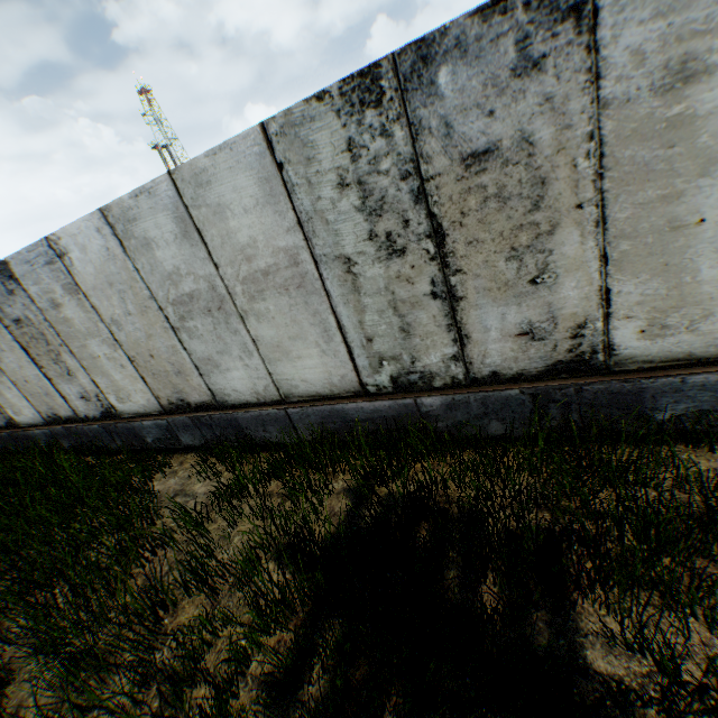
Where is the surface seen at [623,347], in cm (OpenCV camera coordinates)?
(231, -10, 314)

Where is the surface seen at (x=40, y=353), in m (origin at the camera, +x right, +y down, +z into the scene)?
(-5.51, -0.09, 6.21)

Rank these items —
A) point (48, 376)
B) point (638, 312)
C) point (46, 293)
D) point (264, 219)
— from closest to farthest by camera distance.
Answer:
point (638, 312)
point (264, 219)
point (46, 293)
point (48, 376)

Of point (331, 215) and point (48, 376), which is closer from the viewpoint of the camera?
point (331, 215)

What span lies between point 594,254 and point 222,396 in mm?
4731

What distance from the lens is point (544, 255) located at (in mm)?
2969

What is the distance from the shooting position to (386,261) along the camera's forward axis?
11.2ft

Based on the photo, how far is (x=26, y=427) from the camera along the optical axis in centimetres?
795

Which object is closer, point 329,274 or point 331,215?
point 331,215

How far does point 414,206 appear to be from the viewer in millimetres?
3102

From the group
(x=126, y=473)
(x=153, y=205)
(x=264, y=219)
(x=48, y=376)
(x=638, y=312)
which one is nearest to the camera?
(x=638, y=312)

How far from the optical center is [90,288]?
195 inches

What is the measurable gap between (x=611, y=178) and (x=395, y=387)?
265 centimetres

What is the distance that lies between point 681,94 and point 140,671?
5.81 m

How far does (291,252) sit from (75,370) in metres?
4.97

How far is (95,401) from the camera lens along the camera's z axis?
6.43 m

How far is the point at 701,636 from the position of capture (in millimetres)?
2213

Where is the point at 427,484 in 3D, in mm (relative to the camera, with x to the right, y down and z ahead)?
(722, 1309, 3758)

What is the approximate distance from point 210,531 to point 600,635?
4.01 meters

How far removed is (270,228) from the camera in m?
3.63

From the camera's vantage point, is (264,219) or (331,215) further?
(264,219)

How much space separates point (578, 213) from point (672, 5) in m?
1.17

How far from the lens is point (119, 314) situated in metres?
5.04
